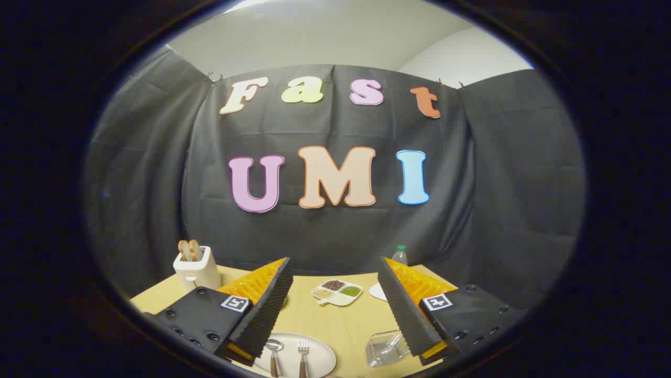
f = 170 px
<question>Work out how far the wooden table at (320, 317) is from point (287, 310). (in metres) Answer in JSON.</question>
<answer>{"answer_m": 0.110}</answer>
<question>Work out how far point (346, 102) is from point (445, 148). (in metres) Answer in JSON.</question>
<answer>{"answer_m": 0.606}</answer>
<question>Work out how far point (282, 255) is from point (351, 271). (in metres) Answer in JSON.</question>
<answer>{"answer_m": 0.345}</answer>
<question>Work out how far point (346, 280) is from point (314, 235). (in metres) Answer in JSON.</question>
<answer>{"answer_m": 0.273}</answer>
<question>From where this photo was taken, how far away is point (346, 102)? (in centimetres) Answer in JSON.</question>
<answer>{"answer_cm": 77.5}</answer>
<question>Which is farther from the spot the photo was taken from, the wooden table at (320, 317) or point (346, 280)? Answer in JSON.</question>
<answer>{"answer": "point (346, 280)"}</answer>
